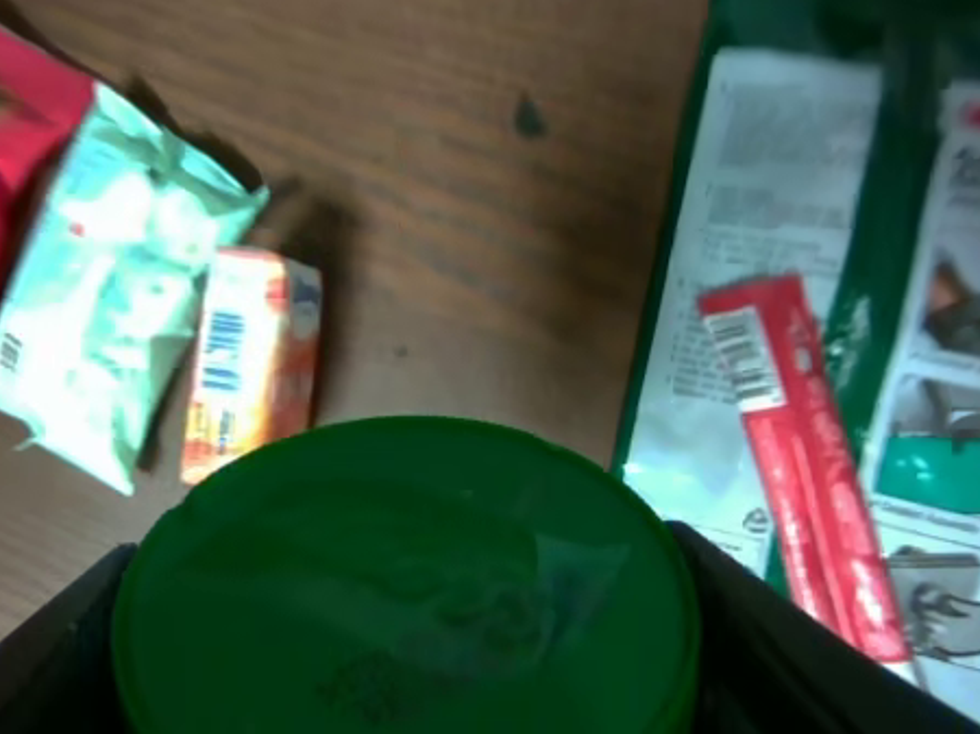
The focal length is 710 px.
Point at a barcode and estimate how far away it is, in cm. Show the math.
Pixel: (735, 327)
Opposite edges: (729, 313), (762, 408)
Span in the image = sqrt((762 - 729)^2 + (408 - 313)^2) = 101 px
True span: about 3.2 cm
Distance from the camera = focal length * true span / span in the image = 710 * 3.2 / 101 = 22.5 cm
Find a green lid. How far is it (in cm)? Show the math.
Pixel: (410, 578)
Opposite edges: (125, 576), (687, 576)
Span in the image = 687 - 125 = 562 px
True span: about 6.1 cm
Distance from the camera = focal length * true span / span in the image = 710 * 6.1 / 562 = 7.7 cm
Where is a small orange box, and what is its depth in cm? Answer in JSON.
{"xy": [260, 316], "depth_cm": 21.2}
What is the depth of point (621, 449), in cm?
23.9
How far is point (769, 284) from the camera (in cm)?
22.6
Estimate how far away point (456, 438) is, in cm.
9.2
